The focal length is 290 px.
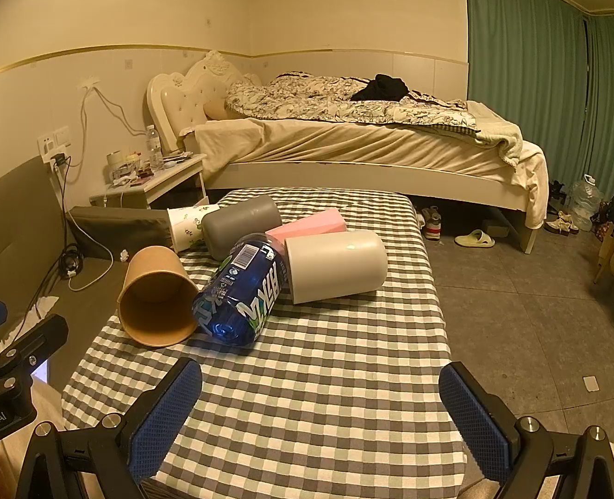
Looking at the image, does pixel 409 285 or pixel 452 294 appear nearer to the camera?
pixel 409 285

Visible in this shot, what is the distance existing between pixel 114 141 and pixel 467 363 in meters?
1.76

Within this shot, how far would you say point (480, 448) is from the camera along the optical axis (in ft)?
0.19

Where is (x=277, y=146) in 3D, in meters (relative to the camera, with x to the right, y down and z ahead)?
(-0.148, -0.506, 1.328)

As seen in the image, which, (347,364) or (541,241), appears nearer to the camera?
(347,364)

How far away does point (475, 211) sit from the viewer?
1.58 meters

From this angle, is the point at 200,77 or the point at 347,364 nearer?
the point at 347,364

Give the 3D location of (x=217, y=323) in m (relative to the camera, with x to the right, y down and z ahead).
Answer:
(-0.083, 0.066, 0.247)

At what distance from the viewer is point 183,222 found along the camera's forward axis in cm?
38.6

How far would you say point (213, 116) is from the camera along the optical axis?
1.61m

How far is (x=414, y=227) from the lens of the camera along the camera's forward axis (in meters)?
0.45

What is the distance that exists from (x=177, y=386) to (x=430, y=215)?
59.34 inches

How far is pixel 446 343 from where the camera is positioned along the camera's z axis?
0.816ft

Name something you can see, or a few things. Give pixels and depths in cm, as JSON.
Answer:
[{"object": "blue plastic bottle", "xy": [241, 289], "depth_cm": 24.7}, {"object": "brown paper cup", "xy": [154, 299], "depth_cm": 31.0}, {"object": "pink box", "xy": [308, 225], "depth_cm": 34.5}, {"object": "checkered table", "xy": [322, 407], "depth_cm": 20.3}, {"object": "white leaf-print cup", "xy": [184, 225], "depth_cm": 38.7}, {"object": "grey cup", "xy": [241, 225], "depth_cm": 37.0}]

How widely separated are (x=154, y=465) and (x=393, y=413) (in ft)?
0.62

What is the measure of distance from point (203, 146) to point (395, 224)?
125.9cm

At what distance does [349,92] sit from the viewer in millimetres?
1672

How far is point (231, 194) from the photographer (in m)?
0.61
